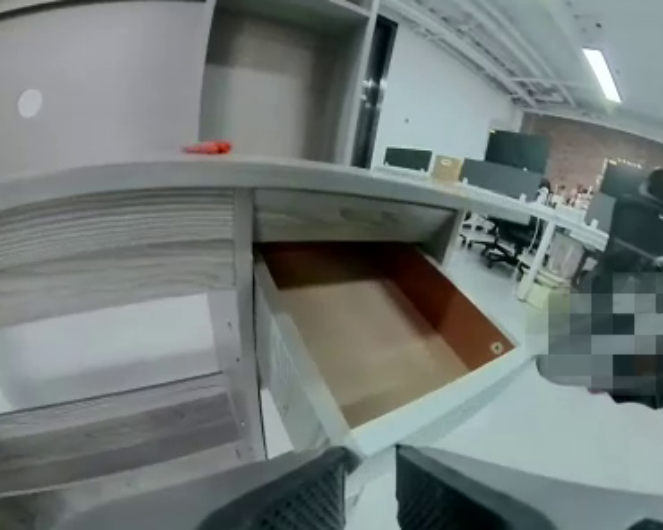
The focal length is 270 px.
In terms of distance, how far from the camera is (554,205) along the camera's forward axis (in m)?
1.713

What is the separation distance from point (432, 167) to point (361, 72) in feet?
8.315

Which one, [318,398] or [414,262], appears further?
[414,262]

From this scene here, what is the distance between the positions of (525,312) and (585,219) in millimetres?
832

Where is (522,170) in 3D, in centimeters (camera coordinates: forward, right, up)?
(189.4, 152.8, 84.8)

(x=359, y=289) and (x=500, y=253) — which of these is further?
(x=500, y=253)

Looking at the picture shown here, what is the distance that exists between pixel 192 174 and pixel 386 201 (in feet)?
0.507

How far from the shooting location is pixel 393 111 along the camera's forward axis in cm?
340.9

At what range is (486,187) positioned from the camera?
2.188 meters

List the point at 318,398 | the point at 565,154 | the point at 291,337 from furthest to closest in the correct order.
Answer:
the point at 565,154
the point at 291,337
the point at 318,398

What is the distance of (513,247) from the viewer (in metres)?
2.946

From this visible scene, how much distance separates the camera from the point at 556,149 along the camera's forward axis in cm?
380.0

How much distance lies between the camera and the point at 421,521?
0.067m

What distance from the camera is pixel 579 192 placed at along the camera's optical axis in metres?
1.625

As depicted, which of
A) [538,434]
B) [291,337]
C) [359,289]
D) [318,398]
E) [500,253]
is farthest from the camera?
[500,253]

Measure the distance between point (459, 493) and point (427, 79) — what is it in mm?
4459

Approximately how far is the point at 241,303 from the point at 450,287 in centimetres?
18.5

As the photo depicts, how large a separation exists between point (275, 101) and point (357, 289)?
1.442 feet

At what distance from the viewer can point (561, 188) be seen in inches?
68.83

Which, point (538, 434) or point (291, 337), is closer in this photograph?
point (291, 337)

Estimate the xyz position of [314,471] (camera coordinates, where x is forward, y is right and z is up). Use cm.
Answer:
(7.8, -0.8, -7.2)

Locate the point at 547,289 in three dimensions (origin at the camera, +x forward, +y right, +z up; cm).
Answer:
(176.8, 173.7, -13.2)

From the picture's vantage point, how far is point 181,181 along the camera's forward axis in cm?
11.2
